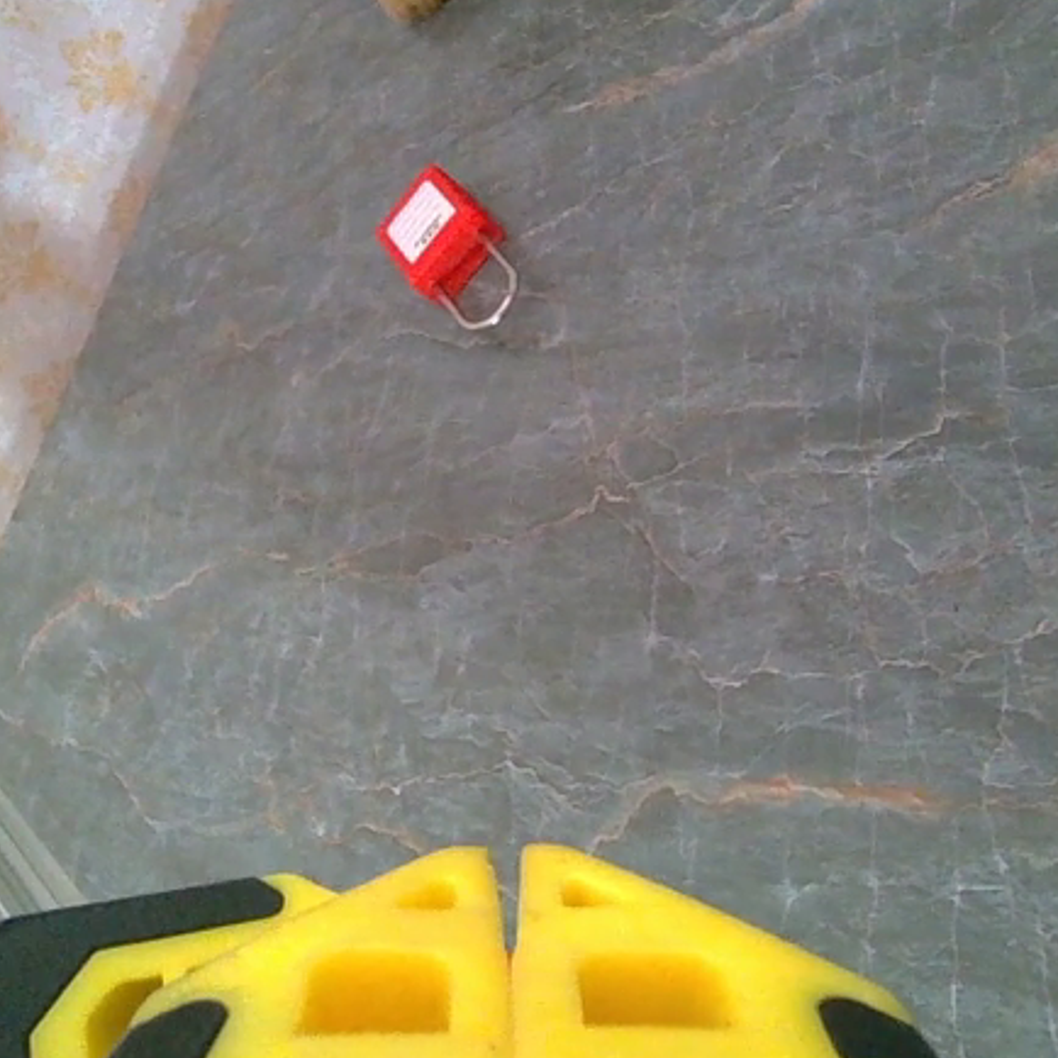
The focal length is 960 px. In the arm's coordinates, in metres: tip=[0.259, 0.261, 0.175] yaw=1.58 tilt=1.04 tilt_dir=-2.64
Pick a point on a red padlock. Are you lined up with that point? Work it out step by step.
Red padlock: at (440, 232)
Going straight down, the gripper lands at: (981, 921)
Error right in the picture ≈ -0.145 m
Error up in the picture ≈ 0.251 m
Picture right, in the arm's axes = (cos(yaw), sin(yaw)) = (cos(1.58), sin(1.58)) = (-0.009, 1.000)
Picture up, in the arm's axes = (-sin(yaw), cos(yaw)) = (-1.000, -0.009)
Move = error right × picture right + error up × picture up = -0.145 × (-0.009, 1.000) + 0.251 × (-1.000, -0.009) = (-0.250, -0.147) m
Goal = tip + move = (0.259, 0.261) + (-0.250, -0.147) = (0.009, 0.114) m
Distance to move = √((-0.250)² + (-0.147)²) = 0.290 m
Lined up (within 0.02 m)? 0.290 ≥ 0.02, so no
